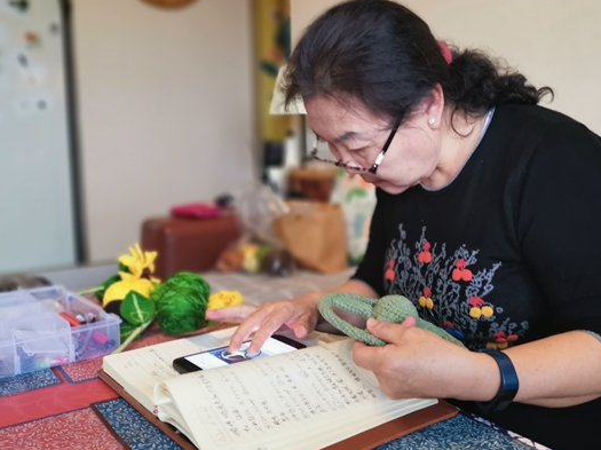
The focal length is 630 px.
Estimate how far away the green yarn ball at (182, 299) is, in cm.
96.8
